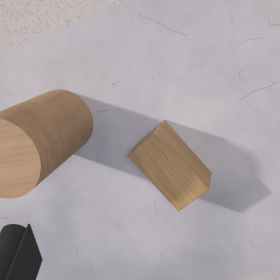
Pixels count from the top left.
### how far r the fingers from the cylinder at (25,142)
My estimate: 10.4 cm.

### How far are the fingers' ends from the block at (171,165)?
It's 10.7 cm.

